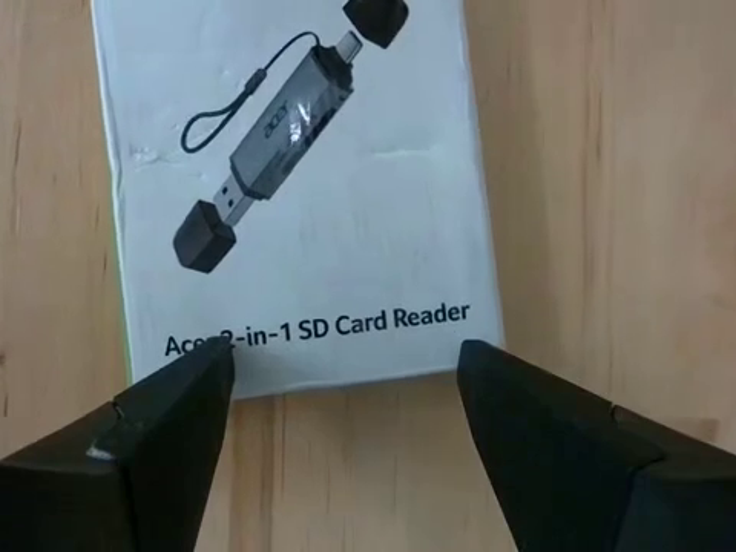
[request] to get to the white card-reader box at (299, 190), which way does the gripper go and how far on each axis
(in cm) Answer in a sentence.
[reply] Measured from the fingertips in the gripper frame, the white card-reader box lies 1.3cm left, 3.6cm up and 1.5cm forward.
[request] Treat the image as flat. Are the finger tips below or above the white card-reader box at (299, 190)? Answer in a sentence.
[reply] In the image, the finger tips are below the white card-reader box at (299, 190).
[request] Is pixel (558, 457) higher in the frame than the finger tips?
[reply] No.
